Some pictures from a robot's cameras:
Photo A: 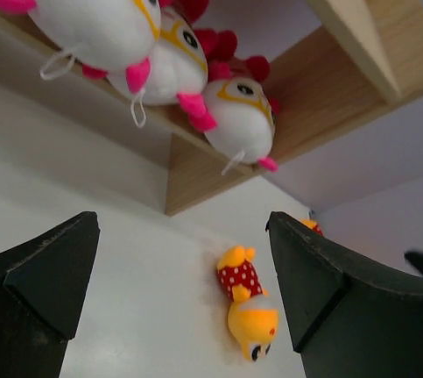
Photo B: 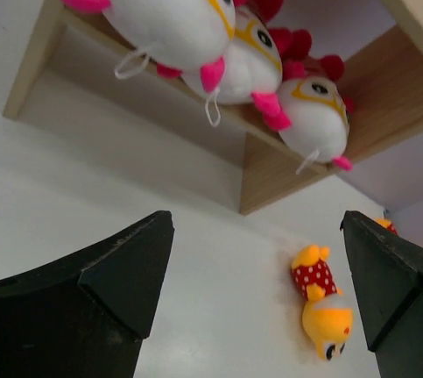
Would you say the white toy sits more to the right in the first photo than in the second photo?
No
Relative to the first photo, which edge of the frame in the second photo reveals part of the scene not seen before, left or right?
Left
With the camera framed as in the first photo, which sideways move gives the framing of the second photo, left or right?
Left
